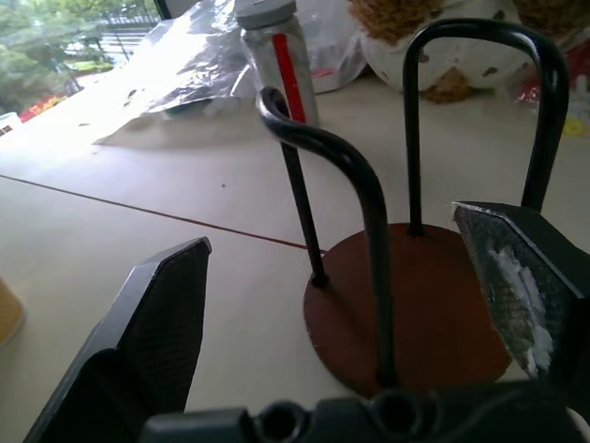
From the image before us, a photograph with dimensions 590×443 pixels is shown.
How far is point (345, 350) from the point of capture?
16.8cm

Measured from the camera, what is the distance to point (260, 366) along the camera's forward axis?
16.9cm

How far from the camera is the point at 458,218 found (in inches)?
4.01

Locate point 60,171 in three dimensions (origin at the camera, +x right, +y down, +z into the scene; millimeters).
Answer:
(-275, -58, 427)

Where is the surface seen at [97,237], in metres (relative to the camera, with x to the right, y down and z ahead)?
(-0.164, 0.013, 0.304)

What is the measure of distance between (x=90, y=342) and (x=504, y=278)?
3.18 inches

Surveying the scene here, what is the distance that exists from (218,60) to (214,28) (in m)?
0.057

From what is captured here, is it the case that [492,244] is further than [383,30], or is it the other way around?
[383,30]

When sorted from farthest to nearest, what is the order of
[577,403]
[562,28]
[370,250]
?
[562,28] > [370,250] > [577,403]

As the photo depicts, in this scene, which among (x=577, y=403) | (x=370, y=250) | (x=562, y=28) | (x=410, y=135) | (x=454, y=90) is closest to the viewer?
(x=577, y=403)

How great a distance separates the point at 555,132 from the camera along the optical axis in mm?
104

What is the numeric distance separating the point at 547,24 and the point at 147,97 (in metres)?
0.432

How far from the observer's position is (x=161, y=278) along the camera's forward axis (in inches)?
2.92

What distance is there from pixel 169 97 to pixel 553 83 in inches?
17.25

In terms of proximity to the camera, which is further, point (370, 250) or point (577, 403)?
point (370, 250)

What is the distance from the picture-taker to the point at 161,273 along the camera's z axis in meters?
0.075

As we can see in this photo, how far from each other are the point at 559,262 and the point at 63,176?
47.2cm

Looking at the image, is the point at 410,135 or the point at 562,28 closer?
the point at 410,135

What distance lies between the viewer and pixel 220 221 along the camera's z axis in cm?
28.7

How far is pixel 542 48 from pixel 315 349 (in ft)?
0.461

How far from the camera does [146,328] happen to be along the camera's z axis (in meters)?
0.066

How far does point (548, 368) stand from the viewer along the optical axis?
0.214ft

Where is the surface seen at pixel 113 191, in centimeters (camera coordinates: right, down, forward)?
(-18.0, -3.0, 36.2)
